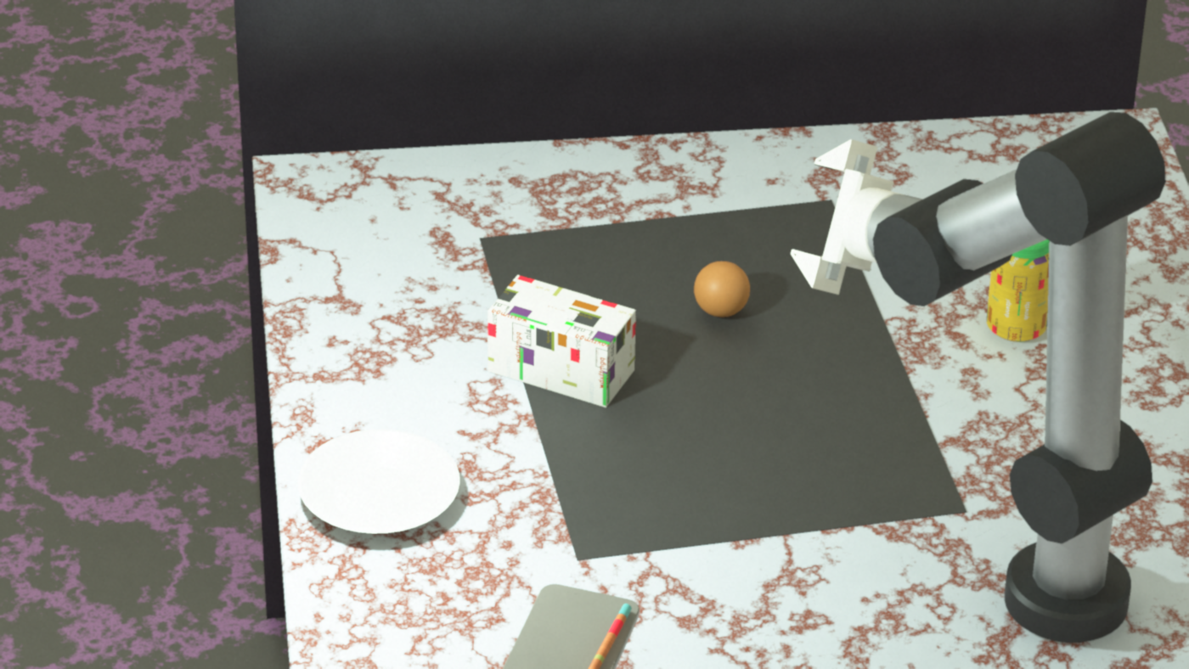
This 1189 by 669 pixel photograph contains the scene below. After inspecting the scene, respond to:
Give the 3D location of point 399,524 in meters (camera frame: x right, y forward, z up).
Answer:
(-0.184, 3.564, -0.180)

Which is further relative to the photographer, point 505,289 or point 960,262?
point 505,289

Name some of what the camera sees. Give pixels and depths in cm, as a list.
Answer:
- box (561, 340): 369.4 cm
- ball (722, 289): 380.0 cm

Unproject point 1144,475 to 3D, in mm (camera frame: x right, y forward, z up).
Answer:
(495, 3395, -127)

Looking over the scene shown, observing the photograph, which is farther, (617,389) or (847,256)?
(617,389)

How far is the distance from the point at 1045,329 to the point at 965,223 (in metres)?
0.510

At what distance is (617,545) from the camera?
355.5cm

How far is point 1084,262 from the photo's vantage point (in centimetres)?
324.1

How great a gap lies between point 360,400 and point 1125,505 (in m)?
0.786

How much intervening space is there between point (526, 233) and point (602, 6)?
32.5cm

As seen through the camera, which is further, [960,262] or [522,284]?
[522,284]

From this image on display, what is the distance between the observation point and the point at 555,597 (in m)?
3.242

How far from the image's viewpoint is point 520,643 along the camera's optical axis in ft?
10.479

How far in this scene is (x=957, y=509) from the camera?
11.822 feet

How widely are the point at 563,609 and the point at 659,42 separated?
43.25 inches

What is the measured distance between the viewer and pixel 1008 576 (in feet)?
11.421

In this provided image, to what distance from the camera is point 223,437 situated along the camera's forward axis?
16.075ft

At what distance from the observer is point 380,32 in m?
4.121
